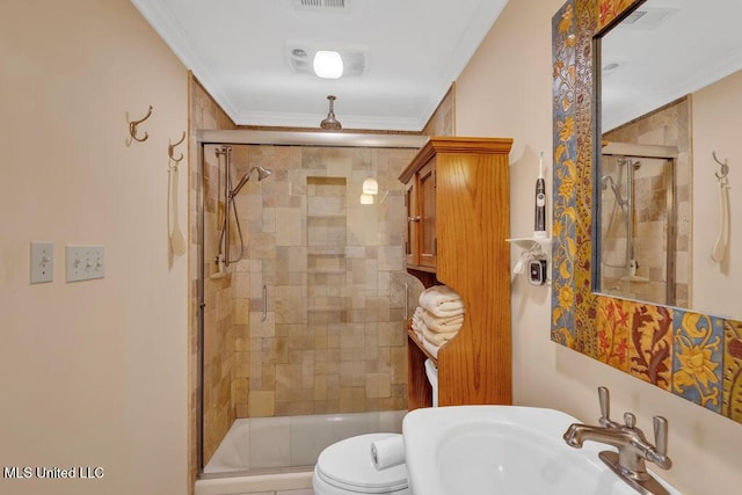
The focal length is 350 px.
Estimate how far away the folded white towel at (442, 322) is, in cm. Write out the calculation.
Edge pixels: (420, 318), (463, 321)
Physical size ≈ 16.0 cm
Size in the image = sqrt((463 - 420)^2 + (321 - 318)^2) = 43 px
Depth = focal length * physical size / size in the image = 350 * 16.0 / 43 = 130.2 cm
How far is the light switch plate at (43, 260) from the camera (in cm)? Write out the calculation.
Edge pixels: (42, 242), (42, 283)
Physical size ≈ 11.5 cm
Size in the image = 283 - 242 = 41 px
Depth = focal length * physical size / size in the image = 350 * 11.5 / 41 = 98.2 cm
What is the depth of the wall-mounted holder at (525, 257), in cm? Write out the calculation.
Edge pixels: (514, 238), (514, 280)
Physical size ≈ 14.2 cm
Size in the image = 280 - 238 = 42 px
Depth = focal length * physical size / size in the image = 350 * 14.2 / 42 = 118.3 cm
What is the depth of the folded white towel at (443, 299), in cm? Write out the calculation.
Edge pixels: (418, 301), (462, 301)
Physical size ≈ 16.7 cm
Size in the image = 462 - 418 = 44 px
Depth = focal length * physical size / size in the image = 350 * 16.7 / 44 = 132.8 cm
